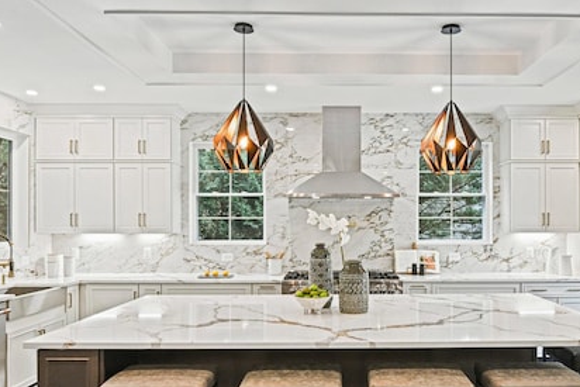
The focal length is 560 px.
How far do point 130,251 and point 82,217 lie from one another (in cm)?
65

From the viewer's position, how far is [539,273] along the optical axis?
5.96m

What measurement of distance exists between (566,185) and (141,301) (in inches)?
175

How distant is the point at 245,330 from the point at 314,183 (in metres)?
2.54

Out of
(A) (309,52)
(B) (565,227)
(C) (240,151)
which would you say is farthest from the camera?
(B) (565,227)

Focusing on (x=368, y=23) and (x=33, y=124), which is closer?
(x=368, y=23)

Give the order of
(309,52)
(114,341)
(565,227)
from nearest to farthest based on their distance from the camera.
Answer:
(114,341) → (309,52) → (565,227)

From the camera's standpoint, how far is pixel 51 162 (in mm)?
6205

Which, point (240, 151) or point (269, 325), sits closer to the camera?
point (269, 325)

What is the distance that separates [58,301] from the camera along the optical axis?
5.45m

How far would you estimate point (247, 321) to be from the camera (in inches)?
120

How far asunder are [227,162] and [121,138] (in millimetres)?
2965

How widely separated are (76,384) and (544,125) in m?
5.10

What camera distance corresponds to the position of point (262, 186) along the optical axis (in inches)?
258

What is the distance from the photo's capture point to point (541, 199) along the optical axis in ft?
19.0

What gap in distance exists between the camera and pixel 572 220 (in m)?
5.73

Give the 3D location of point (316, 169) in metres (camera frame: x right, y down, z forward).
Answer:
(0.30, -0.27, 6.43)

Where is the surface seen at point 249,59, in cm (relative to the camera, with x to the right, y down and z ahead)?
(-30, -104, 455)

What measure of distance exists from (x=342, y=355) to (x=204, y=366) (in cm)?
73

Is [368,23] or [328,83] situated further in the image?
[328,83]

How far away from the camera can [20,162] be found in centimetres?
619

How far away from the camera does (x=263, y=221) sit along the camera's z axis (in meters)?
6.51

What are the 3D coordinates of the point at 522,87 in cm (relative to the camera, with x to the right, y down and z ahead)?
(207, -94, 490)
